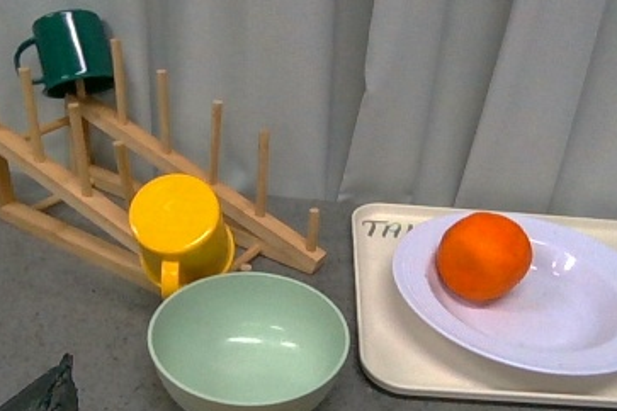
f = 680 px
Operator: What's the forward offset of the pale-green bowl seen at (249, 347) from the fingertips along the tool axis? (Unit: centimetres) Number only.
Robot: 34.2
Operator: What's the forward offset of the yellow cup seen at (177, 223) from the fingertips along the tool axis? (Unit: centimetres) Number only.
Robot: 36.9
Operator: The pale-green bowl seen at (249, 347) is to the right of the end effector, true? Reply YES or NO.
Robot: NO
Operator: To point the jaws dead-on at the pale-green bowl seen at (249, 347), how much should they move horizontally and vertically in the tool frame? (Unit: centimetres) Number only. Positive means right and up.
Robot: -4.2, -24.6
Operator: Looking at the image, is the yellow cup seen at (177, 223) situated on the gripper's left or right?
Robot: left
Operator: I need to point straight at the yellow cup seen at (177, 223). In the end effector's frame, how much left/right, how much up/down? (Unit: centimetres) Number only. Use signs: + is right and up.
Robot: -9.3, -15.4
